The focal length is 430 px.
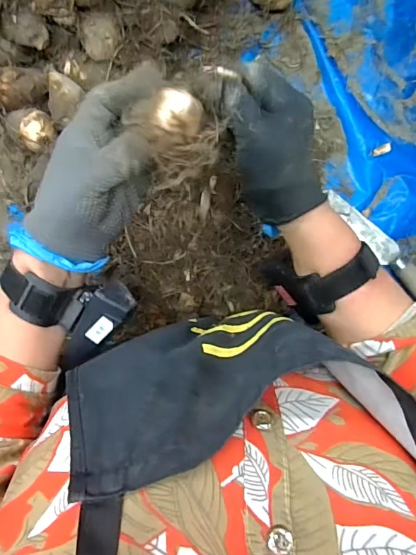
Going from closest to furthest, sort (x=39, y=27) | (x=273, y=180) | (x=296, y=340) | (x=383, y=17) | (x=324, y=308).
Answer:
(x=296, y=340) → (x=273, y=180) → (x=324, y=308) → (x=39, y=27) → (x=383, y=17)

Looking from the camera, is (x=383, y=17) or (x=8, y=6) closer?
(x=8, y=6)

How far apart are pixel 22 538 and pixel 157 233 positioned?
0.300 metres

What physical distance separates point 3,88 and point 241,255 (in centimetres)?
29.3

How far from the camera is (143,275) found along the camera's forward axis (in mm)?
450

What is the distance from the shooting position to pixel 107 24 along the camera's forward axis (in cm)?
39.6

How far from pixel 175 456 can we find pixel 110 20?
1.273ft

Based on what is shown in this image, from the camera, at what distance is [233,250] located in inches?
18.00

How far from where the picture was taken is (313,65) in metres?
0.474

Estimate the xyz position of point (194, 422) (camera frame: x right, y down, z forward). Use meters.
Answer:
(-0.008, 0.079, 0.239)

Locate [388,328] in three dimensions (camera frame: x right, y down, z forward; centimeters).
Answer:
(13.3, 3.8, 33.1)

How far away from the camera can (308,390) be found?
0.277 metres

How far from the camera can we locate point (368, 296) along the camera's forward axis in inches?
13.29

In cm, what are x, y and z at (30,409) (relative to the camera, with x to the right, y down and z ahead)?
(-13.6, 10.0, 32.6)

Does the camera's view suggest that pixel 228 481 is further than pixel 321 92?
No

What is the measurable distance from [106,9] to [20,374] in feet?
1.115

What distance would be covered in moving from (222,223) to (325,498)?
286mm

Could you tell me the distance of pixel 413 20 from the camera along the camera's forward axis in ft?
1.588

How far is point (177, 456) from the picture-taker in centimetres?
22.0

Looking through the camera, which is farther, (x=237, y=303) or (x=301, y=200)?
(x=237, y=303)

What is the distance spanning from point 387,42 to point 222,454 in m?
0.477

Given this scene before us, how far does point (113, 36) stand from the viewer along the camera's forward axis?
404 mm

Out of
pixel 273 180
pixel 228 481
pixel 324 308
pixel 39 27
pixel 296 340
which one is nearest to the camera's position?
pixel 228 481
